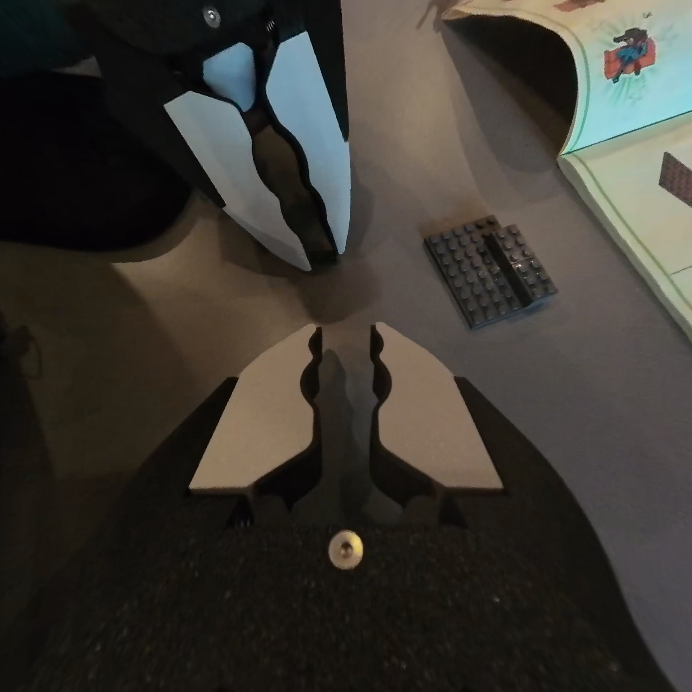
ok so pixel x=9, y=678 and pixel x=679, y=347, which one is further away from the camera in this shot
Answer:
pixel x=679, y=347
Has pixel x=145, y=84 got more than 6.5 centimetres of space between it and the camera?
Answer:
Yes.
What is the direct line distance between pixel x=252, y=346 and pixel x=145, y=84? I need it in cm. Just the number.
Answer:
11.7
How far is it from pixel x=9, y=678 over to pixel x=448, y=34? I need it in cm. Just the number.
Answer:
47.6
